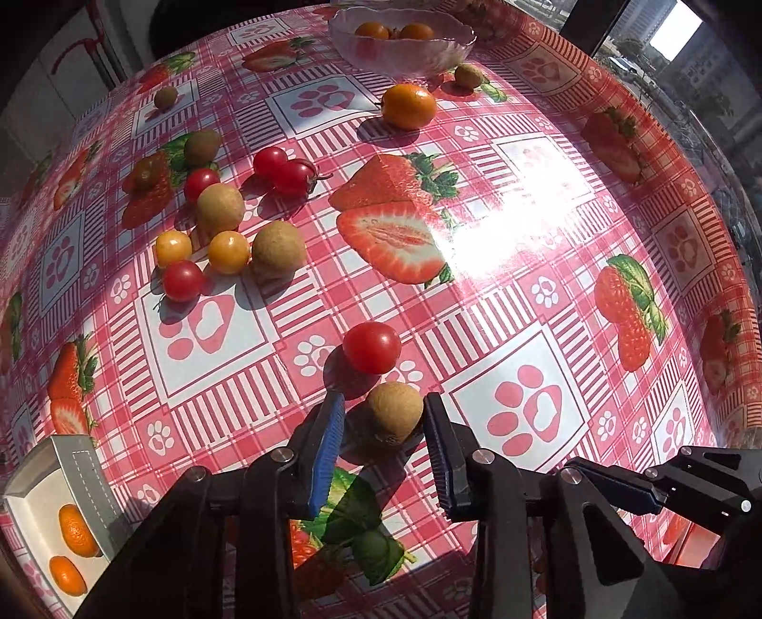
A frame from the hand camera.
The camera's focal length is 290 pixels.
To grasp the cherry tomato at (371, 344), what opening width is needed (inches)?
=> Just about 0.9 in.
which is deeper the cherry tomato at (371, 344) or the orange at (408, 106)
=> I think the orange.
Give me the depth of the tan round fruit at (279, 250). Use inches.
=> Roughly 4.8 in from the viewpoint.
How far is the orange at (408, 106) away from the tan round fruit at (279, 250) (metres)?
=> About 0.122 m, straight-line.
